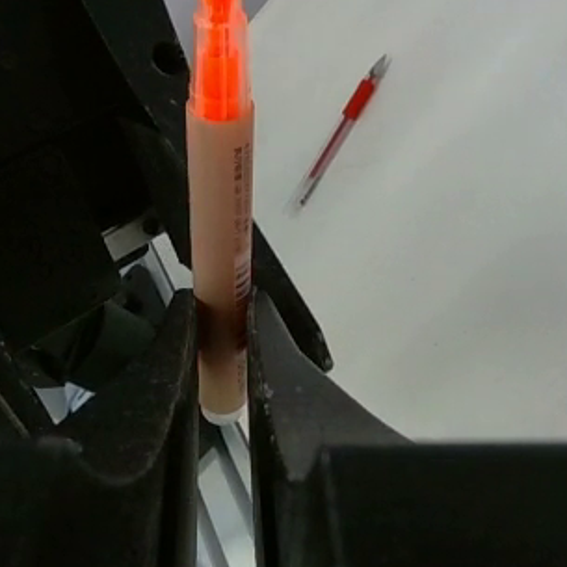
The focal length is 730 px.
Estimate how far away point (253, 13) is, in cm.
76.6
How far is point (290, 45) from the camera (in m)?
0.631
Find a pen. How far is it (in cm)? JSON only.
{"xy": [220, 188], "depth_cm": 11.7}
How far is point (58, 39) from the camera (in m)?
0.188
